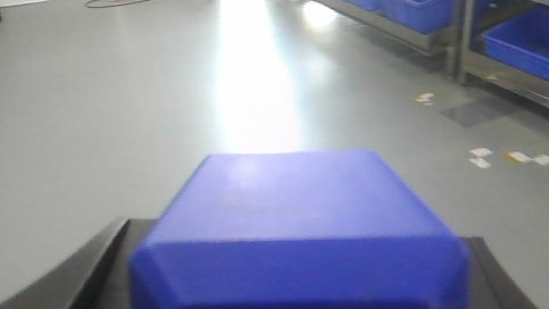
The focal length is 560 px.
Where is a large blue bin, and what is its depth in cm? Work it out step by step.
Pixel: (298, 285)
Opposite edges: (132, 297), (466, 297)
Size in pixels = 466 - 132 = 334 px
Actual size: about 4.3 cm
Depth = focal length * actual size / size in pixels = 560 * 4.3 / 334 = 7.2 cm
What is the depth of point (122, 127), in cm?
240.0
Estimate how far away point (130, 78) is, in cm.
287.2
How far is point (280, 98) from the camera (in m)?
2.594
